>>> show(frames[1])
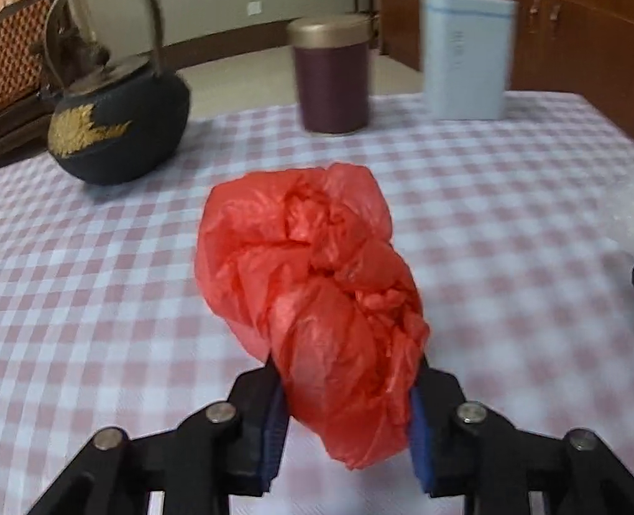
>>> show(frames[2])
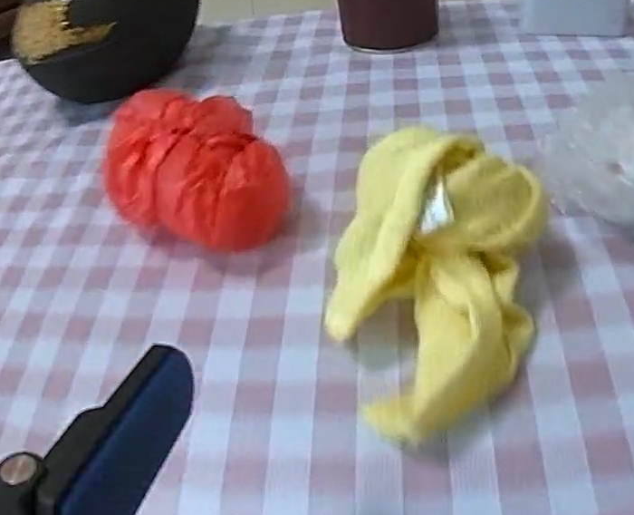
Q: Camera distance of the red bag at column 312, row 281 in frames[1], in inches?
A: 4.0
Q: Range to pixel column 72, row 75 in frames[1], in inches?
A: 65.2
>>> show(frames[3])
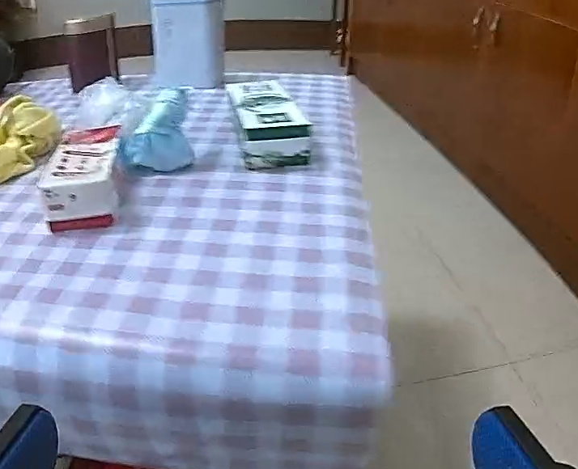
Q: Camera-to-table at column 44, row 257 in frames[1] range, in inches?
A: 10.0
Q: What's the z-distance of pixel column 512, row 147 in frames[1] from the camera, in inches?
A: 11.8
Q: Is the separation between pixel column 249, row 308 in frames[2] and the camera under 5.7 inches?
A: no
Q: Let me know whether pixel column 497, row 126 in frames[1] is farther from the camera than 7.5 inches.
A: yes
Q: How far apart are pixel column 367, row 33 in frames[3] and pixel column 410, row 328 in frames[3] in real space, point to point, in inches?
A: 63.1
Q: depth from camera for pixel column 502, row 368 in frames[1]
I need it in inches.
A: 6.3
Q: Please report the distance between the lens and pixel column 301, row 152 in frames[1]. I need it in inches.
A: 12.5
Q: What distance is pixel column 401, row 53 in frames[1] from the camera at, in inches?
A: 70.3
